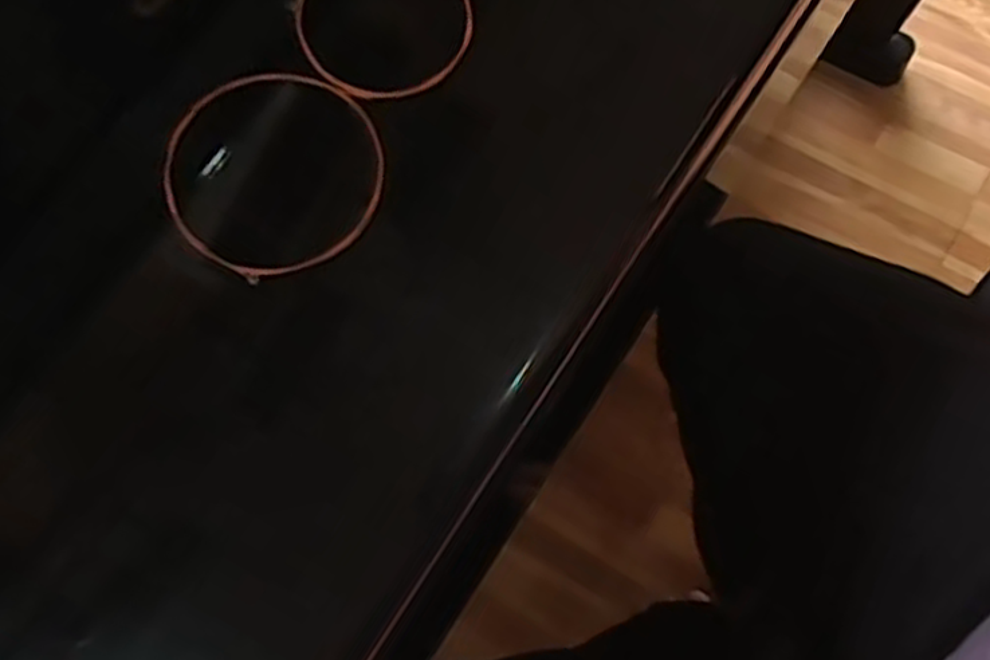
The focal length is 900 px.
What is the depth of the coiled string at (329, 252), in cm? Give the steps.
Edges: (160, 178), (384, 178)
Actual size: about 8.5 cm
Apparent size = 384 - 160 = 224 px
Depth = focal length * actual size / apparent size = 900 * 8.5 / 224 = 34.2 cm
